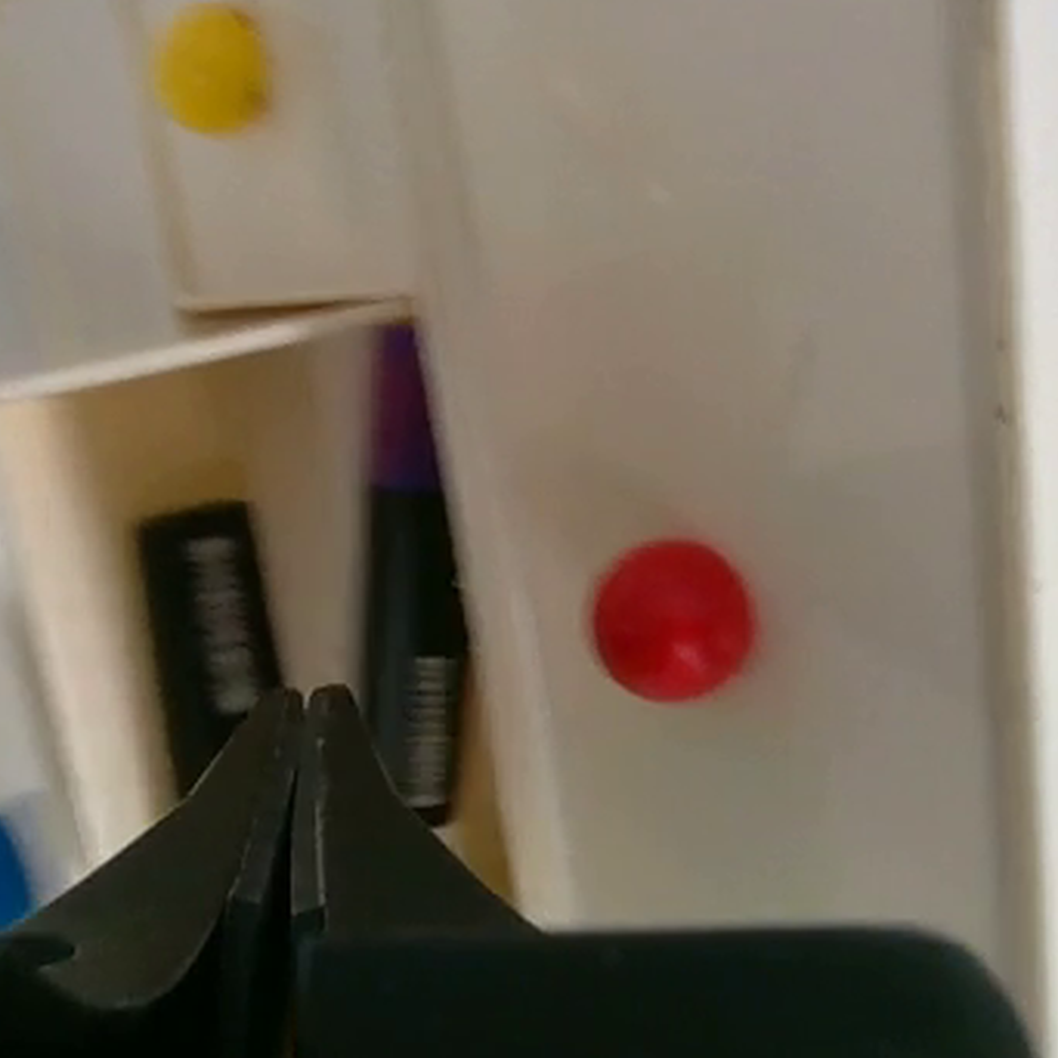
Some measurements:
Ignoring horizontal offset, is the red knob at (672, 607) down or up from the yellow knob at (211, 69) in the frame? down
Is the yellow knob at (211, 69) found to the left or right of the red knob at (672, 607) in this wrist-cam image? left
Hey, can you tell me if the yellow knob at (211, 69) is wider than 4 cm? no
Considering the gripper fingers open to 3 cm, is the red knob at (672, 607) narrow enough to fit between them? yes
